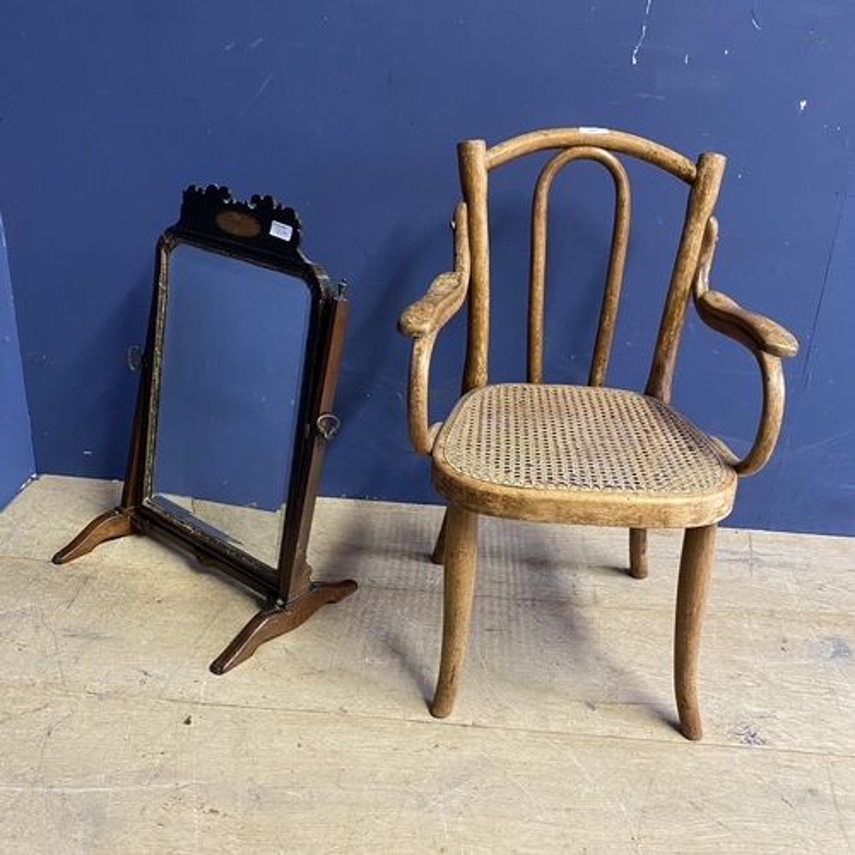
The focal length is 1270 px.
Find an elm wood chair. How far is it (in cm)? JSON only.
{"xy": [583, 421], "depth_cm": 126.3}
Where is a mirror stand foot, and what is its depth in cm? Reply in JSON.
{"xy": [279, 621], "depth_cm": 133.5}
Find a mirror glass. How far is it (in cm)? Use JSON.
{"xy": [228, 397], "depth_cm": 140.6}
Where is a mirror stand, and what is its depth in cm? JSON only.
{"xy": [197, 418], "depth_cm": 143.3}
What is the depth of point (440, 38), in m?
1.39
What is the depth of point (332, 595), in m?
1.40
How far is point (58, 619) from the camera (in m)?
1.35
